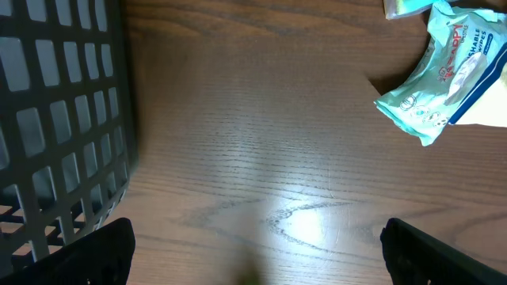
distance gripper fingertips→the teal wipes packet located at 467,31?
9.0 in
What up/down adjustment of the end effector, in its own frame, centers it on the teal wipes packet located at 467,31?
2.5 in up
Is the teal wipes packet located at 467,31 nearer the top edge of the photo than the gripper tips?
yes
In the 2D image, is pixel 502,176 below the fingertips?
no
